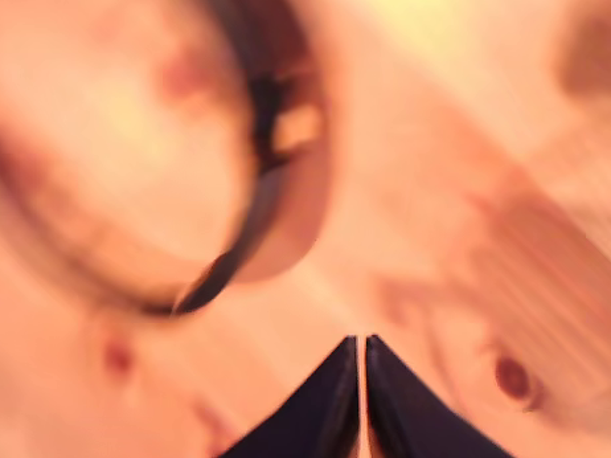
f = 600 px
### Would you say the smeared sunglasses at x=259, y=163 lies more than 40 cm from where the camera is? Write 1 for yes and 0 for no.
0

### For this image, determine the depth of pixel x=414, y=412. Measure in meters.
Looks like 0.095 m.

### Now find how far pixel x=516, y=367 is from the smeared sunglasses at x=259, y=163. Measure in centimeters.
They're about 11.2 cm apart.

